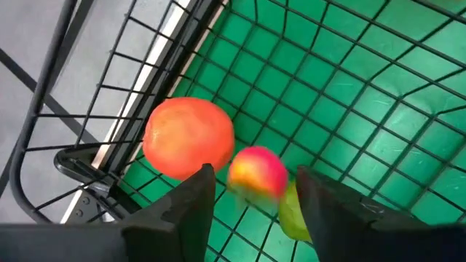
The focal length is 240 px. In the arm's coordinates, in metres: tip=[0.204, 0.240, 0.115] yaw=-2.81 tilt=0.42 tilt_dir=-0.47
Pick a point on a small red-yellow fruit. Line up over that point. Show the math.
Small red-yellow fruit: pixel (256, 173)
Where the gripper would land: (258, 172)
Gap right in the image ≈ -0.001 m
Gap up in the image ≈ -0.001 m
Image right, in the arm's axes = (cos(yaw), sin(yaw)) = (cos(-2.81), sin(-2.81)) = (-0.946, -0.326)
Image up, in the arm's axes = (-sin(yaw), cos(yaw)) = (0.326, -0.946)
Move = gap right × image right + gap up × image up = -0.001 × (-0.946, -0.326) + (-0.001) × (0.326, -0.946) = (0.001, 0.001) m
Target = tip + move = (0.204, 0.240) + (0.001, 0.001) = (0.205, 0.241) m
Length of the move = √(0.001² + 0.001²) = 0.001 m
Lined up before moving (within 0.02 m)? 0.001 < 0.02, so yes
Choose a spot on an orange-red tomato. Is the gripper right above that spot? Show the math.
Orange-red tomato: pixel (190, 137)
Where the gripper would land: (258, 172)
Gap right in the image ≈ -0.060 m
Gap up in the image ≈ 0.013 m
Image right, in the arm's axes = (cos(yaw), sin(yaw)) = (cos(-2.81), sin(-2.81)) = (-0.946, -0.326)
Image up, in the arm's axes = (-sin(yaw), cos(yaw)) = (0.326, -0.946)
Move = gap right × image right + gap up × image up = -0.060 × (-0.946, -0.326) + 0.013 × (0.326, -0.946) = (0.061, 0.007) m
Target = tip + move = (0.204, 0.240) + (0.061, 0.007) = (0.265, 0.247) m
Length of the move = √(0.061² + 0.007²) = 0.061 m
Lined up (within 0.02 m)? 0.061 ≥ 0.02, so no
